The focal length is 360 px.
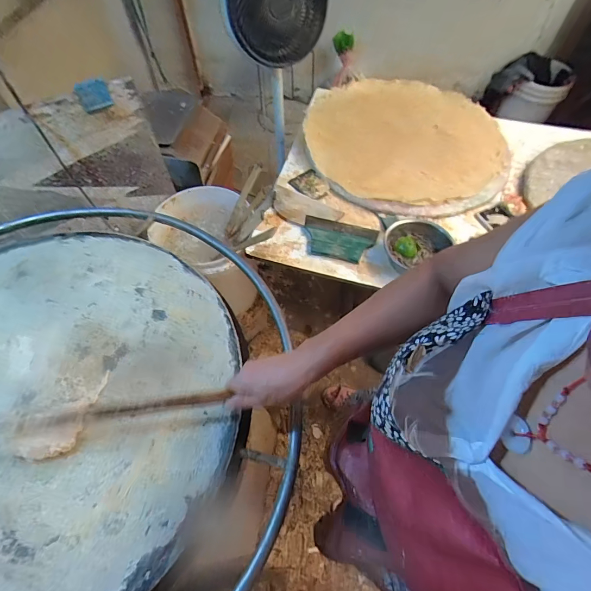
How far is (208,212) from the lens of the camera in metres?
1.068

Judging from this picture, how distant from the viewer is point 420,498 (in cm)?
25.1

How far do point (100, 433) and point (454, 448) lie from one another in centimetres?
46.8

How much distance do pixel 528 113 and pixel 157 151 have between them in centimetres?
196.5

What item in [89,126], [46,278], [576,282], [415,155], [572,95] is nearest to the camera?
[576,282]

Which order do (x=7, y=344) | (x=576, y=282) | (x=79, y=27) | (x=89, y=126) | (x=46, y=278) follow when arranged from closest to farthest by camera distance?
1. (x=576, y=282)
2. (x=7, y=344)
3. (x=46, y=278)
4. (x=89, y=126)
5. (x=79, y=27)

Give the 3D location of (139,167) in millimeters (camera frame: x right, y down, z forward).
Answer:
(-432, -355, 993)

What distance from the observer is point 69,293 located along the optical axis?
63.1cm

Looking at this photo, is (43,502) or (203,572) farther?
(203,572)

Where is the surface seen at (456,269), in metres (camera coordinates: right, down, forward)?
(0.186, -0.030, 0.413)

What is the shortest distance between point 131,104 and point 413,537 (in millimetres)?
1016

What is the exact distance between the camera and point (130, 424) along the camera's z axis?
20.27 inches

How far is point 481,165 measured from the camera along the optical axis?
1062 millimetres

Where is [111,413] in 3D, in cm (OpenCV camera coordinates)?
(-24.6, 15.8, 48.0)

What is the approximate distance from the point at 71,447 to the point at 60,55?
1428mm

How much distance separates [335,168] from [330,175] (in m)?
0.029

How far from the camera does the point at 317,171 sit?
41.63 inches

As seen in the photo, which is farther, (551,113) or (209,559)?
(551,113)

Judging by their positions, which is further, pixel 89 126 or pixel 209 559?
pixel 209 559

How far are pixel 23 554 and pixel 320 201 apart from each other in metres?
0.898

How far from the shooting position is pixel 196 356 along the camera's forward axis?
1.898 feet

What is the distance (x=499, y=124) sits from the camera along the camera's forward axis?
3.735ft

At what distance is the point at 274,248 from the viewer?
905 mm
